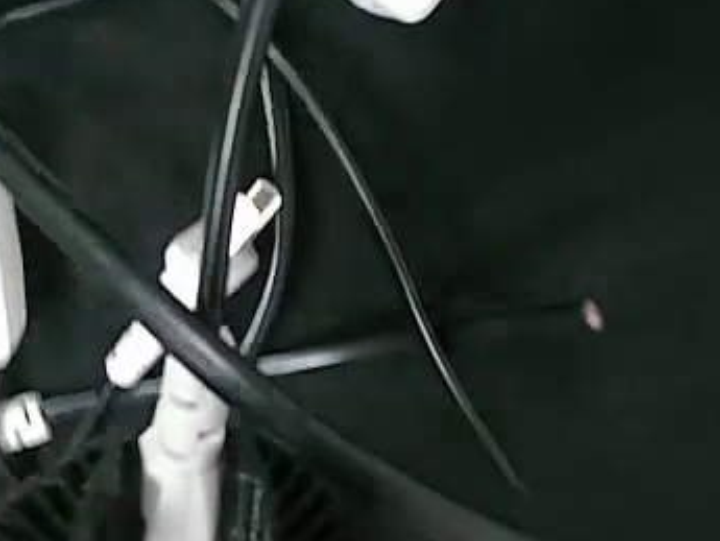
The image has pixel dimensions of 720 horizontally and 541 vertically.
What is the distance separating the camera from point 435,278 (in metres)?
0.201

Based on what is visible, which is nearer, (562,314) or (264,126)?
(264,126)

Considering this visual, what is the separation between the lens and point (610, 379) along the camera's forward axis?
0.212 m

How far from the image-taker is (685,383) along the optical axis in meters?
0.214

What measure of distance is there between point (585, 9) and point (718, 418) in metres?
0.094

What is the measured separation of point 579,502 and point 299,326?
3.06 inches

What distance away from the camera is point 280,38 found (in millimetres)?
181

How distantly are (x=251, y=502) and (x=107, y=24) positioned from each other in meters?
0.102

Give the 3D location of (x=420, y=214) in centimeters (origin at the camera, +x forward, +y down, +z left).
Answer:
(19.6, -1.1, -1.2)

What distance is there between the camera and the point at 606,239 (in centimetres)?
20.0

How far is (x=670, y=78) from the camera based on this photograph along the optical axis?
188 millimetres

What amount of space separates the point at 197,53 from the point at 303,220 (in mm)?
39

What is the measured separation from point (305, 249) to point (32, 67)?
0.213ft

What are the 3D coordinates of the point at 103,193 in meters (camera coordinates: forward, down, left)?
(0.190, -0.016, 0.052)

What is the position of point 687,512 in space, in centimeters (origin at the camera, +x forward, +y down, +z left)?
(22.7, 5.6, -7.4)

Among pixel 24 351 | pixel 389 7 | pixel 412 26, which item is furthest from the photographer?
pixel 24 351

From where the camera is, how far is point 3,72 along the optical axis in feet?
0.588

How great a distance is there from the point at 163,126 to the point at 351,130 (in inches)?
1.45

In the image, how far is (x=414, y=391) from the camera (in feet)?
0.693

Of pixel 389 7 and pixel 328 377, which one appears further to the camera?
pixel 328 377

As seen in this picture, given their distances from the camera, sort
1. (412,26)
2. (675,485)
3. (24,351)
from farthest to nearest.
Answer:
(675,485), (24,351), (412,26)

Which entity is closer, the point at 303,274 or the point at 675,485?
the point at 303,274

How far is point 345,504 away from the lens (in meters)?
0.111
